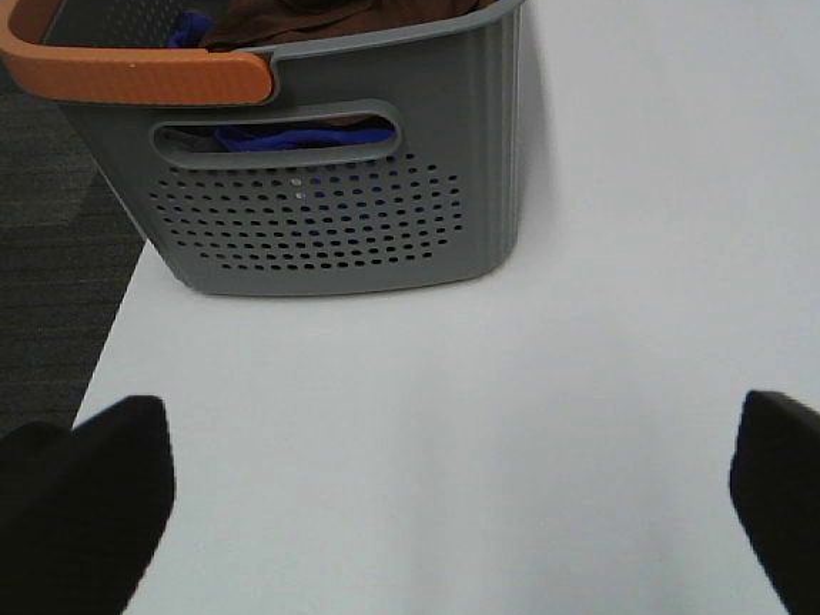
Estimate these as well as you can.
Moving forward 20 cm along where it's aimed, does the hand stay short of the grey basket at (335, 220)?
yes
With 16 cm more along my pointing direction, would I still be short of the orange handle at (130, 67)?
yes
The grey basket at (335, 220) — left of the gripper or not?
yes
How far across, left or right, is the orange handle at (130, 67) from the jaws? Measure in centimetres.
left 13.5 cm
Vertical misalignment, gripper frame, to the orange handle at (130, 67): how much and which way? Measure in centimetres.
up 4.1 cm
